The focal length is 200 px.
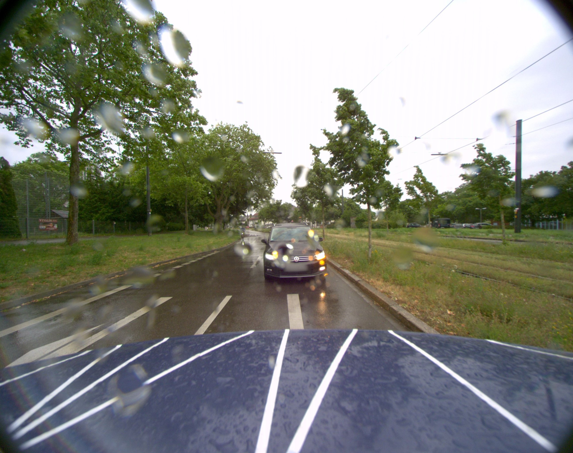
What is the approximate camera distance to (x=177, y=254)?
11302 mm

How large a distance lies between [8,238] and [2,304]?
14.9 m

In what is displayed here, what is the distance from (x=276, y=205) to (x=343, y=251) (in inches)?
1513

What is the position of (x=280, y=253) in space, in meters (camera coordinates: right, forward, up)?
(-0.20, 5.49, -0.67)

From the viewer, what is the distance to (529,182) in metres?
33.6

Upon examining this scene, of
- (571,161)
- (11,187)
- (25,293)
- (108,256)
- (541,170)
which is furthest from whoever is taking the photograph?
(541,170)

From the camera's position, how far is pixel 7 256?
7.78 metres

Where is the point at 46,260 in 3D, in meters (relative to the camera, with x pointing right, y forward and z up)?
(-9.20, 7.69, -1.20)

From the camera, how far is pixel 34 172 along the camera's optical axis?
3427 centimetres

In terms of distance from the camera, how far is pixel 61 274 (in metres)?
6.33

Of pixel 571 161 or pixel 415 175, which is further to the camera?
pixel 571 161

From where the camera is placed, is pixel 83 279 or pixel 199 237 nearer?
pixel 83 279

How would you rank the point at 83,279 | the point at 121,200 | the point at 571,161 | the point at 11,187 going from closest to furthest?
1. the point at 83,279
2. the point at 11,187
3. the point at 121,200
4. the point at 571,161

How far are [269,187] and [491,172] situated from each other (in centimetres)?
2696

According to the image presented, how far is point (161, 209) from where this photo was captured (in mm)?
29380

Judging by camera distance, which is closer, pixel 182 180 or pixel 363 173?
pixel 363 173

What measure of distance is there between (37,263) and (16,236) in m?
11.6

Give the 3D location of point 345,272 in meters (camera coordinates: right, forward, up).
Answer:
(1.84, 6.39, -1.39)

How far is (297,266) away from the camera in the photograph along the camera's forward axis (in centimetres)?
506

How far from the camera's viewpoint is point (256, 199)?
37.9 metres

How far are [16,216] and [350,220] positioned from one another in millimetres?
54735

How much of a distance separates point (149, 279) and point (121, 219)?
67.1 ft

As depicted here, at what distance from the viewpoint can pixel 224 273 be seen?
744cm
